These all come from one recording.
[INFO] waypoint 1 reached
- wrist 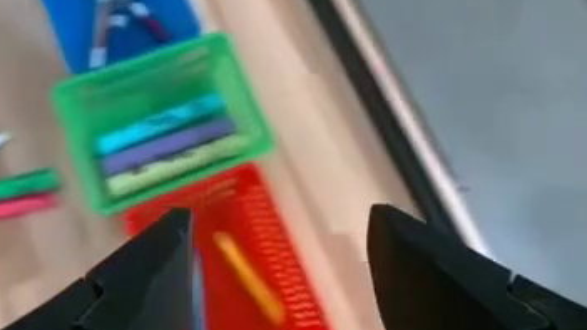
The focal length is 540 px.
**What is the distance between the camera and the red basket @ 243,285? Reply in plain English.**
The distance from the camera to the red basket @ 243,285 is 0.448 m.

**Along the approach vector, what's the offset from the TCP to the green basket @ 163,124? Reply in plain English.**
Measured along the approach axis, the fingertips are short of the green basket @ 163,124 by 0.347 m.

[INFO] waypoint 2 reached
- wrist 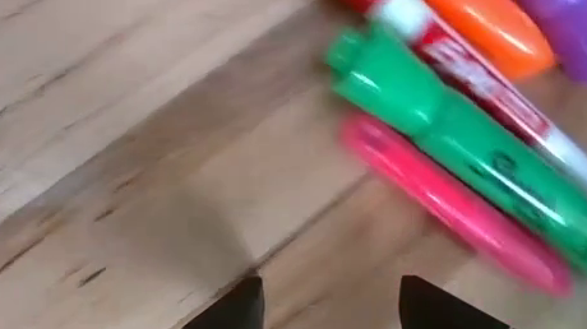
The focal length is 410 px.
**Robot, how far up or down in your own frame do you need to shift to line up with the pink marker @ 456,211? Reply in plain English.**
The up/down move of the end effector in its own frame that lines it up with the pink marker @ 456,211 is 0.020 m up.

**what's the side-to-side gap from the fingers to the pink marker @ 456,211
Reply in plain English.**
The lateral offset of the pink marker @ 456,211 from the gripper fingertips is 0.032 m to the right.

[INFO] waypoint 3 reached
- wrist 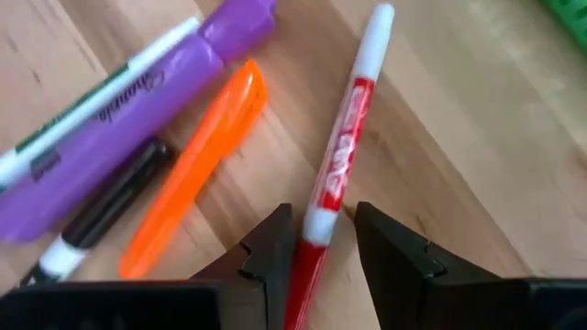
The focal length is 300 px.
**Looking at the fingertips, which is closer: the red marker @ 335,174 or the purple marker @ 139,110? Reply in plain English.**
Between the red marker @ 335,174 and the purple marker @ 139,110, my fingertips are closest to the red marker.

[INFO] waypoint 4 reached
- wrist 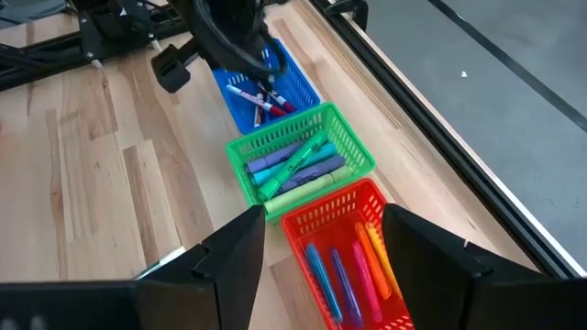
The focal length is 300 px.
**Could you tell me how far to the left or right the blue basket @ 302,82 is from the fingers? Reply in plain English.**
The left/right displacement of the blue basket @ 302,82 relative to the tool tip is 0.005 m to the left.

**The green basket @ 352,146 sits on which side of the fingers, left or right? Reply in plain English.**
The green basket @ 352,146 is positioned to the gripper's right.

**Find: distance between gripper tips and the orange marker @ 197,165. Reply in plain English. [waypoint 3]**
From the fingertips, the distance to the orange marker @ 197,165 comes to 0.049 m.

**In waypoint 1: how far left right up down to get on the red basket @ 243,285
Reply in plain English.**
To line the gripper up with the red basket @ 243,285, it should move 0.004 m to the left and 0.219 m down.

